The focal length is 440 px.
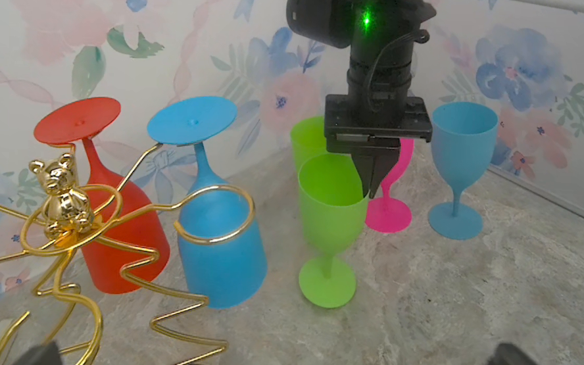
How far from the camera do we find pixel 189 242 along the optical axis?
1.305ft

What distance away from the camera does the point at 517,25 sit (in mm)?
692

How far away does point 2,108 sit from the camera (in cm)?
58.5

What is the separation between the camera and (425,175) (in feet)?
2.542

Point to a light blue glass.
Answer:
(463, 133)

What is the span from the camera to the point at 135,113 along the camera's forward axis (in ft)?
2.286

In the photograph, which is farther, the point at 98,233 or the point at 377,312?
the point at 377,312

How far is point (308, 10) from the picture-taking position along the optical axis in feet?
1.345

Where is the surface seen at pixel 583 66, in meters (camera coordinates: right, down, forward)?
(0.418, -0.159, 0.641)

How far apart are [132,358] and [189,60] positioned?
0.415m

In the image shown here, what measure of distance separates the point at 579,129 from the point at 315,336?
1.628ft

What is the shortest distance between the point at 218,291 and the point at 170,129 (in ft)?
0.488

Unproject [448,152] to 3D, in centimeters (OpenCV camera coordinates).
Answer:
(20.3, -3.9, 58.7)

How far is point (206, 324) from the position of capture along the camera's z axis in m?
0.593

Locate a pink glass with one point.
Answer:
(389, 213)

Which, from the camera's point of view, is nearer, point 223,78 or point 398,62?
point 398,62

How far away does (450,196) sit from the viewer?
0.727 meters

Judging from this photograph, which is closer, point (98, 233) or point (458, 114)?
point (98, 233)

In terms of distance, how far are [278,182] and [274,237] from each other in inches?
5.15
